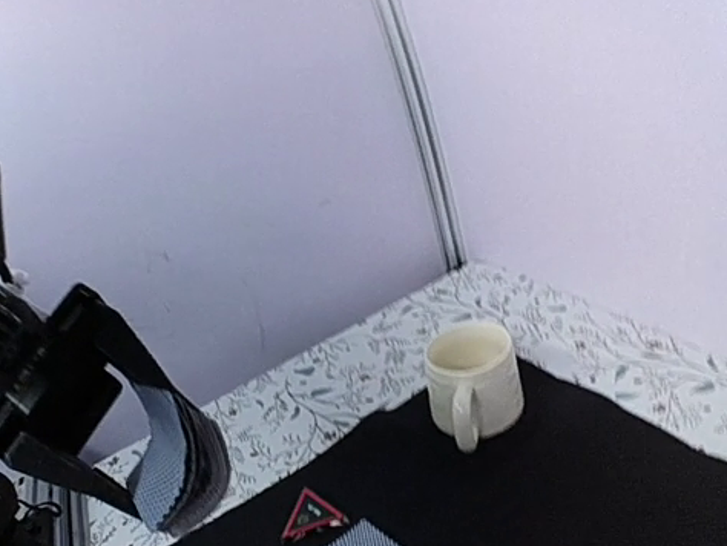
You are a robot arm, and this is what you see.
The width across the cream mug works out to 9.1 cm.
Seen from the camera, the cream mug lies at a depth of 48.3 cm.
